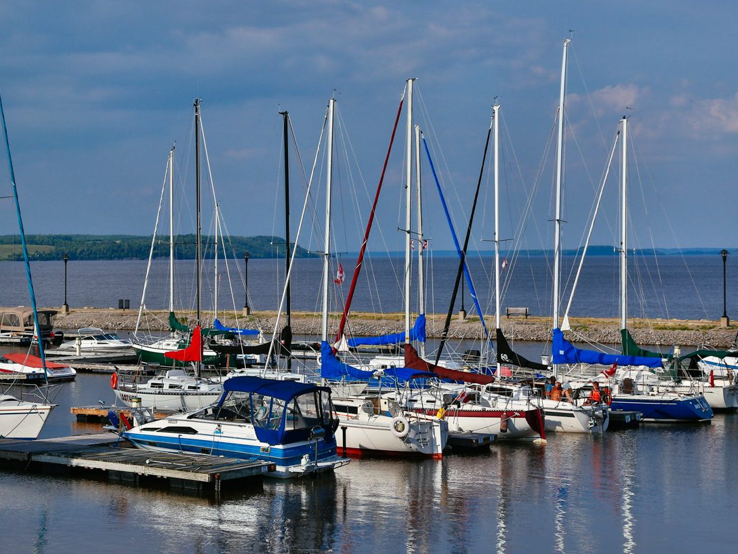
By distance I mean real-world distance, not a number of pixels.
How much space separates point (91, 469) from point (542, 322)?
5523 centimetres

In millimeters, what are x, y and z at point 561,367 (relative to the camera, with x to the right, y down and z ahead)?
(8824, 4171, 47461)

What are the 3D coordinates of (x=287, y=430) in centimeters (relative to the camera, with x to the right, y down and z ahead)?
(-211, 396, 2631)

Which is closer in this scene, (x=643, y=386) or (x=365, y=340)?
(x=643, y=386)

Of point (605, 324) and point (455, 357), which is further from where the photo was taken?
point (605, 324)

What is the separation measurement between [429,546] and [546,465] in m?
10.1

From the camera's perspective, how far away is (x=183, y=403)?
3822cm

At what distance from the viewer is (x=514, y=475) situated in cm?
2900

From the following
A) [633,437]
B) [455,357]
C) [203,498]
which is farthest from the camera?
[455,357]

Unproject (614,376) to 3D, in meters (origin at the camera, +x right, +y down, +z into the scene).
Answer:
(10.23, 4.16, 43.27)

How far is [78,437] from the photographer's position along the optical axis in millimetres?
30810

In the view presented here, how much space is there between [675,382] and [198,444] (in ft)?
73.2

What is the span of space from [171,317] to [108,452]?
31.0 metres

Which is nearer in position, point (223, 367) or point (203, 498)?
point (203, 498)

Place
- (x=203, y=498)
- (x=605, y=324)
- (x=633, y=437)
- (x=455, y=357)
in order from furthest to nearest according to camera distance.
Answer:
(x=605, y=324) > (x=455, y=357) > (x=633, y=437) > (x=203, y=498)

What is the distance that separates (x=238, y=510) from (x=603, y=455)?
1366 cm

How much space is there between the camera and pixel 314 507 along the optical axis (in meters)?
24.2

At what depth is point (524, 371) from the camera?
151ft

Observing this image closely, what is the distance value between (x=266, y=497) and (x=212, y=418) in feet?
12.5

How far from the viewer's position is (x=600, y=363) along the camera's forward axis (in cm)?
4299

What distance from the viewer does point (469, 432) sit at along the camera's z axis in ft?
112

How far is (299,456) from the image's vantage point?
2660cm

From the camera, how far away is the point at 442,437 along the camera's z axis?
31.2 m
